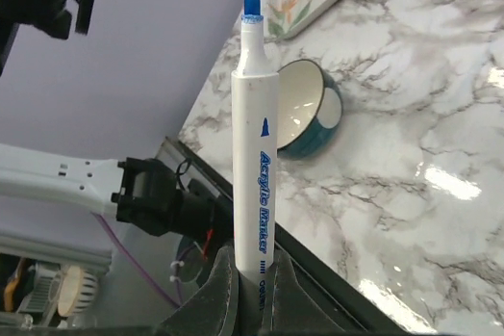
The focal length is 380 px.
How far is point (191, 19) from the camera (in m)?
0.709
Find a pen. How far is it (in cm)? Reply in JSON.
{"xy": [254, 77], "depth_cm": 9.0}
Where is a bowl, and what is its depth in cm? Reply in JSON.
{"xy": [309, 94], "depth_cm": 44.8}
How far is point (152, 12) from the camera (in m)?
0.670
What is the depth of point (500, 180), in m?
0.298
